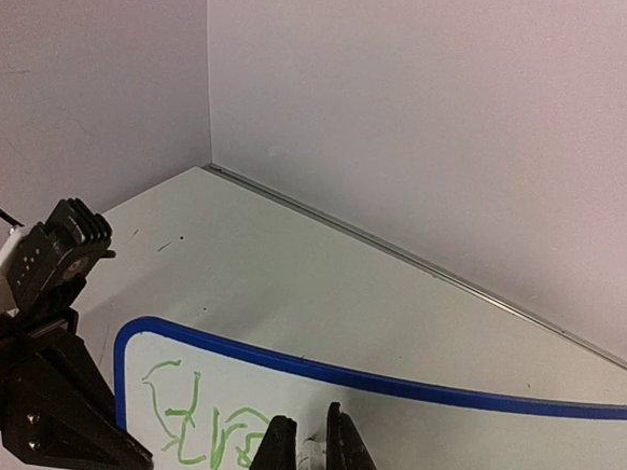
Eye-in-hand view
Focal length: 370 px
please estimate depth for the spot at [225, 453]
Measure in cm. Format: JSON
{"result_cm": 14.2}
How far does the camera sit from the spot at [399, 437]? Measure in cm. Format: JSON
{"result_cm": 12.9}
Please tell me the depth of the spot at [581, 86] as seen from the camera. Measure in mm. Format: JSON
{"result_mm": 297}
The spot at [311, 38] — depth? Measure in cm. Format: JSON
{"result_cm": 46.3}
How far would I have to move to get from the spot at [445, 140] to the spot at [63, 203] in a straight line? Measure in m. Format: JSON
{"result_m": 0.412}
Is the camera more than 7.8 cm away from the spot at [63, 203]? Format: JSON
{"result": true}
